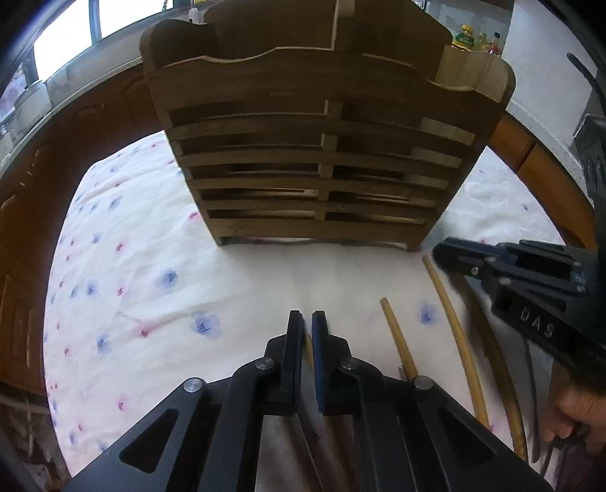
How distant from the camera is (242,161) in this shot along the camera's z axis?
0.100m

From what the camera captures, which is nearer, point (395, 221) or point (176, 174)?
point (395, 221)

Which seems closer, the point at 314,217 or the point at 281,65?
the point at 281,65

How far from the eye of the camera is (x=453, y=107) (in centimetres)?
6.6

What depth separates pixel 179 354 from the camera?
0.113 meters

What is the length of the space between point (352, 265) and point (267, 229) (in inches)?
2.24

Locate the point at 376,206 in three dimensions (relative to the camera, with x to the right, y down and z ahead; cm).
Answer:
(3.9, -2.6, 12.2)

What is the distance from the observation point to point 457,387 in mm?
102

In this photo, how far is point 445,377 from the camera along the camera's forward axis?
0.107 meters

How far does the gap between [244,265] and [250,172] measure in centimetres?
6.0

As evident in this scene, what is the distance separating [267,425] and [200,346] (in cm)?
5.7

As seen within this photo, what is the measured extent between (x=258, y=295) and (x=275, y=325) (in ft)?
0.069

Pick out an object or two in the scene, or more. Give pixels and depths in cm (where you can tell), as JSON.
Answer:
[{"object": "round wooden table", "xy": [252, 290], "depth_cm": 13.6}, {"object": "slatted wooden utensil holder", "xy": [318, 151], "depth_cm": 9.6}, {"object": "thin wooden chopstick", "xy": [309, 350]}]

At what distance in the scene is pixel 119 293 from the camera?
130mm

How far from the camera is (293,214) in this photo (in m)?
0.134

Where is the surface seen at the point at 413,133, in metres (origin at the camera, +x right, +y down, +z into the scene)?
(0.046, -0.050, 0.082)

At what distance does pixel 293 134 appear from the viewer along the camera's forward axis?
89 mm
